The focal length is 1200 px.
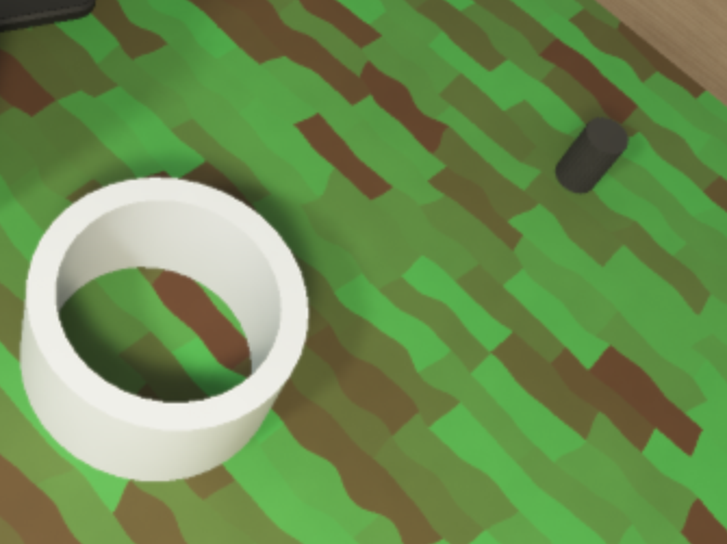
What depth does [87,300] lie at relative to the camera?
435 mm

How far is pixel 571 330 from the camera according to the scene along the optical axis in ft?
1.612

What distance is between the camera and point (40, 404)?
0.398 metres

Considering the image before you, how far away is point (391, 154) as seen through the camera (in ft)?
1.671

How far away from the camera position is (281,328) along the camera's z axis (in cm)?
39.8

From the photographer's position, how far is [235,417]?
1.239 ft
